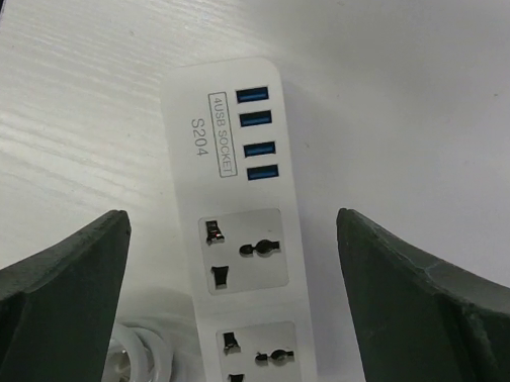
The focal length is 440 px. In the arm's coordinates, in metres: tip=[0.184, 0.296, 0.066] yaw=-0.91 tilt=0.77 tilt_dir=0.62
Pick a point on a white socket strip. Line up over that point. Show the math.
White socket strip: pixel (239, 177)
Where the gripper would land: (229, 201)
Offset right in the image ~ 0.005 m
Offset up in the image ~ 0.009 m
Image right, in the arm's axes = (cos(yaw), sin(yaw)) = (cos(-0.91), sin(-0.91)) = (0.614, -0.790)
Image up, in the arm's axes = (-sin(yaw), cos(yaw)) = (0.790, 0.614)
Move = offset right * image right + offset up * image up = 0.005 * (0.614, -0.790) + 0.009 * (0.790, 0.614) = (0.010, 0.002) m
Goal = tip + move = (0.184, 0.296) + (0.010, 0.002) = (0.194, 0.298) m
Length of the move = sqrt(0.010**2 + 0.002**2) = 0.010 m
Lined up before the move (within 0.02 m)? 0.010 < 0.02, so yes
